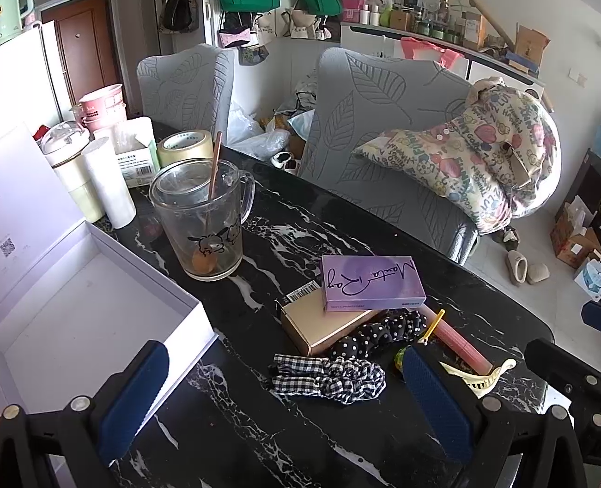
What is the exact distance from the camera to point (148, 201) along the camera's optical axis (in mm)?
403

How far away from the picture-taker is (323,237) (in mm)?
353

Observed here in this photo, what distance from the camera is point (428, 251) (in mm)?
346

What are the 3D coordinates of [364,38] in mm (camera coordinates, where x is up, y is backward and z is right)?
(1172, -1272, 381)

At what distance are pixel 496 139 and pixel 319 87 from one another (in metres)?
0.36

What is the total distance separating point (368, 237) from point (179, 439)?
1.011ft

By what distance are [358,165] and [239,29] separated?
1.62m

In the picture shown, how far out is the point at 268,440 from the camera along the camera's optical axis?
185 mm

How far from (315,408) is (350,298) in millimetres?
97

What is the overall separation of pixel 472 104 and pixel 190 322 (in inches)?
20.23

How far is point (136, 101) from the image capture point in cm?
273.5

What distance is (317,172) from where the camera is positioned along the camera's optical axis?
60.2cm

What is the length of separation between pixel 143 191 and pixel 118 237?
11.4 cm

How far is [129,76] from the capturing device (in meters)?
2.52

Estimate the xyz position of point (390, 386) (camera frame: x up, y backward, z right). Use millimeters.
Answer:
(-125, -221, 82)

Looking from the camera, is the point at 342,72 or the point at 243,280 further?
the point at 342,72

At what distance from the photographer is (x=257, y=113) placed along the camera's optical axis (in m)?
2.13

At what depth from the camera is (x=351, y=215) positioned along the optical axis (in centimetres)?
38.9

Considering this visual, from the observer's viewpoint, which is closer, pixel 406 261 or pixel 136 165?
pixel 406 261

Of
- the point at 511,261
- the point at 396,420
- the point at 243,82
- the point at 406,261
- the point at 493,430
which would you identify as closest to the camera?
the point at 493,430

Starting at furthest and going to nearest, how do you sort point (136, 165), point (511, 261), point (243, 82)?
1. point (243, 82)
2. point (511, 261)
3. point (136, 165)

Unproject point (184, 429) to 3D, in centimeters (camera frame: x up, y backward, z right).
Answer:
(-15.2, -18.3, -9.4)

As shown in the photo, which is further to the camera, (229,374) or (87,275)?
(87,275)
